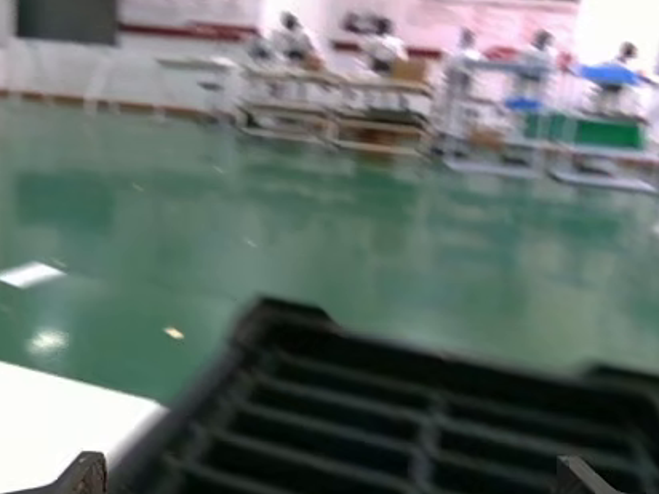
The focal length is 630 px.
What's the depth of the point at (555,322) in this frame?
I'd say 2.953 metres.
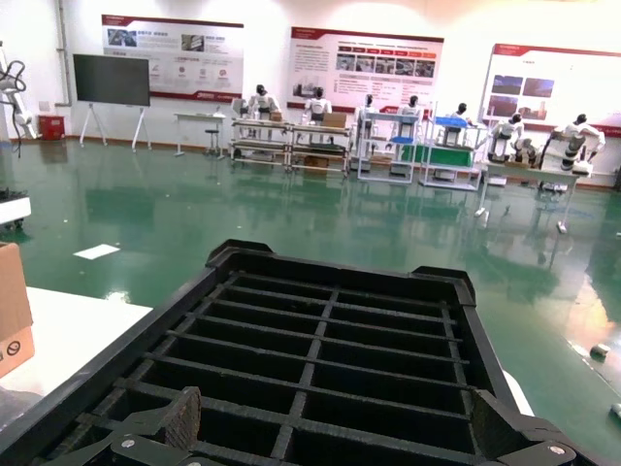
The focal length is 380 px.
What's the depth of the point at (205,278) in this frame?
I'd say 0.464 metres.
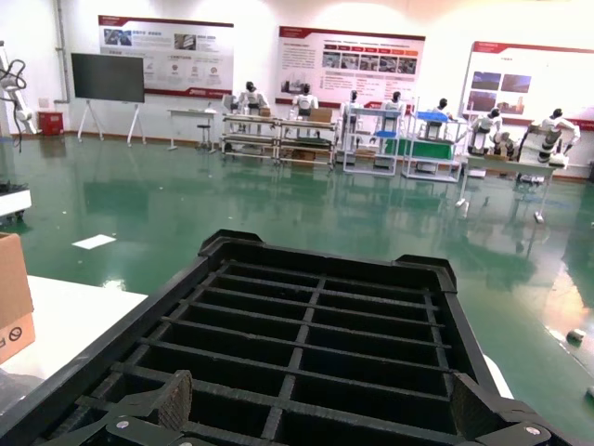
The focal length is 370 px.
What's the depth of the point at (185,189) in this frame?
I'd say 4.601 metres.
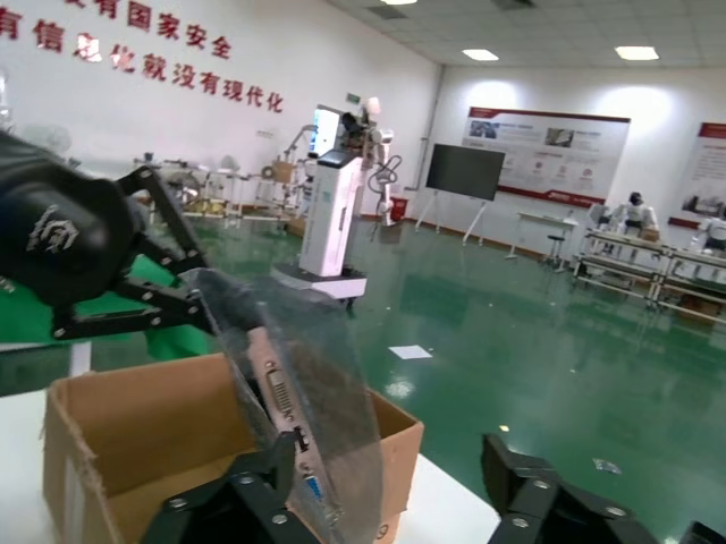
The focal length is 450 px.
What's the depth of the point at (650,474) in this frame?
I'd say 2.066 metres.
